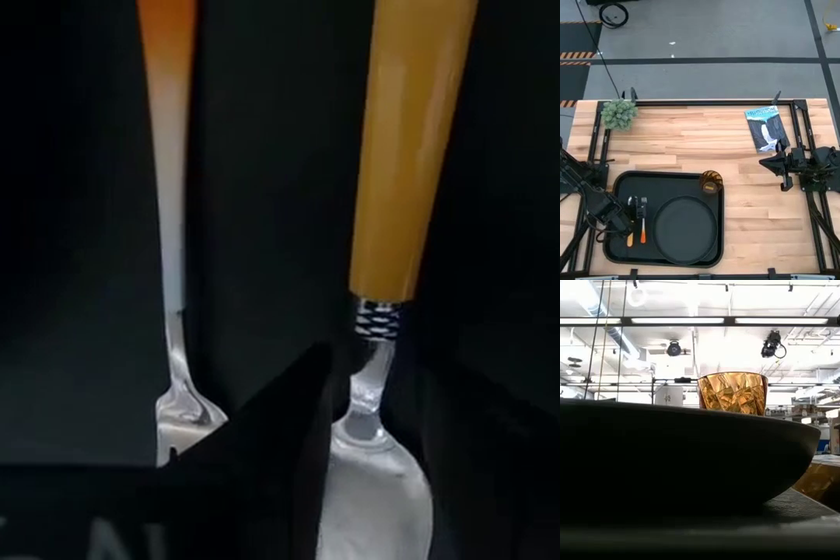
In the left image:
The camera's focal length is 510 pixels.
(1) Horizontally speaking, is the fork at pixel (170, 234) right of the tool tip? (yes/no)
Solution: No
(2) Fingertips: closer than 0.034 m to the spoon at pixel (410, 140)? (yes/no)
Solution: No
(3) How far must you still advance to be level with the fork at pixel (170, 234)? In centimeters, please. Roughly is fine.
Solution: About 1 cm
